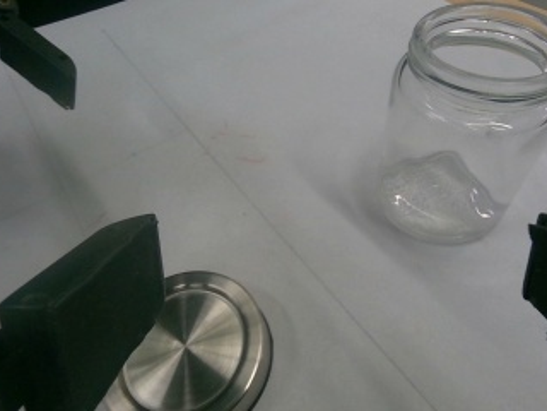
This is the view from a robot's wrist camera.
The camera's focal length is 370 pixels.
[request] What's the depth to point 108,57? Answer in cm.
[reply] Around 35.7 centimeters.
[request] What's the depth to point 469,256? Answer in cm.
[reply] Around 19.3 centimeters.
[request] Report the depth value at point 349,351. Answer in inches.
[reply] Around 6.8 inches.
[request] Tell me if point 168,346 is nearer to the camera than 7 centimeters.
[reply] No.
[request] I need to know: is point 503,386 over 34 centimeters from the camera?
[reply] No.
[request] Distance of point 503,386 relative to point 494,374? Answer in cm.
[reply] Around 0.5 centimeters.
